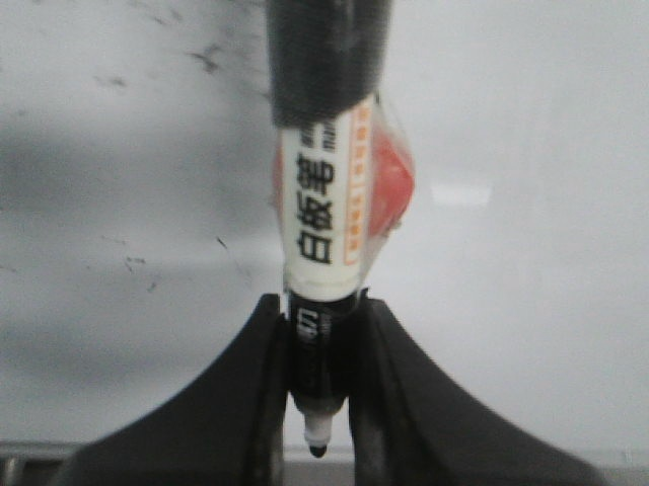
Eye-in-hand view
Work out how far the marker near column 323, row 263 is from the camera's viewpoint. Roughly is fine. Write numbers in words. ten centimetres
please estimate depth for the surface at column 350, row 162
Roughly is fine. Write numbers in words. nine centimetres
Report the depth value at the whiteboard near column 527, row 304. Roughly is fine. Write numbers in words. twenty centimetres
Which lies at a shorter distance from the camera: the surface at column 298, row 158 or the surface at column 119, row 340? the surface at column 298, row 158
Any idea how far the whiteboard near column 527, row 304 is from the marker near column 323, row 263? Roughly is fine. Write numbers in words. thirteen centimetres
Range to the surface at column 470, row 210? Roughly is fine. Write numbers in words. sixteen centimetres
